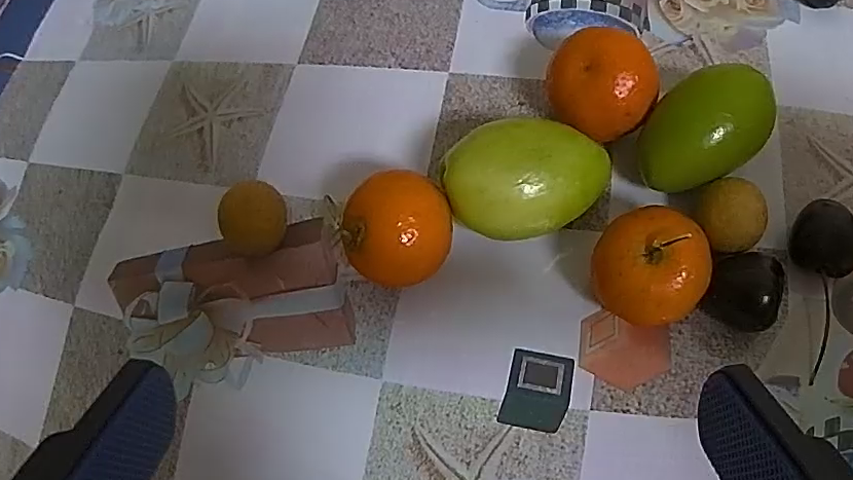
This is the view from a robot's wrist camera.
Sweeping the green apple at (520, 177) closer to the green mango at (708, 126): fingers go on which side of the green apple, left or right, in the camera view?
left

Tap the green mango on its side farthest from the green apple. Does it scoot left or right as the camera sees it?
left

